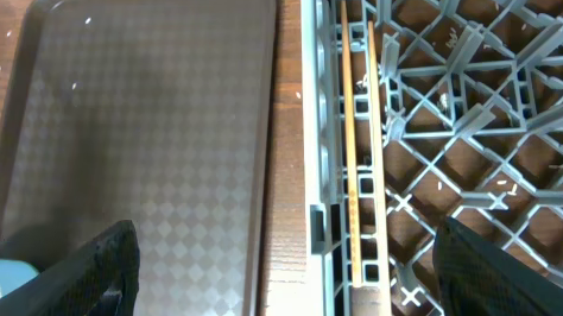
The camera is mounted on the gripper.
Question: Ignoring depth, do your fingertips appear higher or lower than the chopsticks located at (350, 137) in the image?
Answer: lower

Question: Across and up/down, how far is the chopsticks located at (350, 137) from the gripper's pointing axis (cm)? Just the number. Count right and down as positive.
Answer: 5.0, 8.1

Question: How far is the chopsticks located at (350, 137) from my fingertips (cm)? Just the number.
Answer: 23.1

